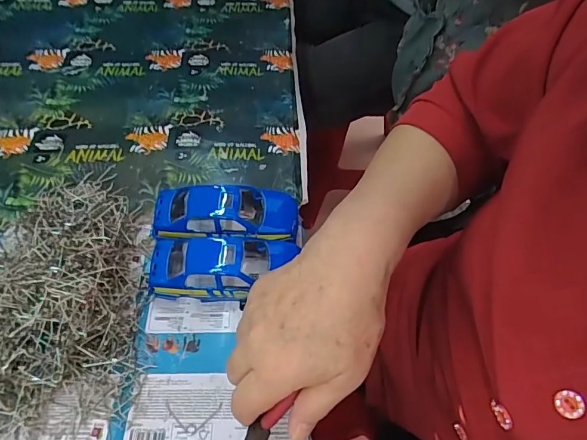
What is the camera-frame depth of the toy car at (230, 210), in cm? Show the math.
Edge pixels: (154, 209), (298, 212)
True size across the view: about 13.1 cm
Size in pixels = sqrt((298 - 154)^2 + (212 - 209)^2) = 144 px
Focal length: about 430 px
Depth = focal length * true size / size in pixels = 430 * 13.1 / 144 = 39.1 cm
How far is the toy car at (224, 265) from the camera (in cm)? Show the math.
Edge pixels: (151, 254), (297, 254)
True size across the view: about 12.3 cm
Size in pixels = 297 - 151 = 146 px
Depth = focal length * true size / size in pixels = 430 * 12.3 / 146 = 36.2 cm
